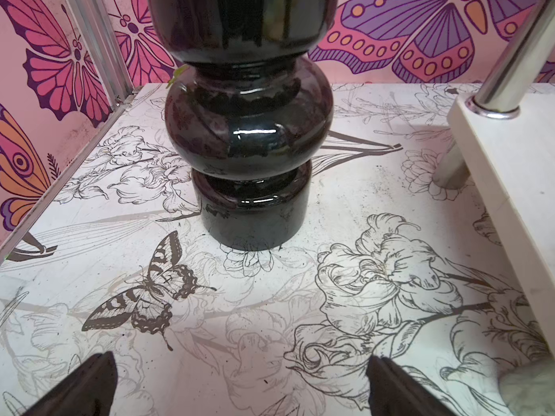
fingertip-to-black vase at x=250, y=102 displacement (mm; use signs: + is right and up and forward): (4, 76, 79)
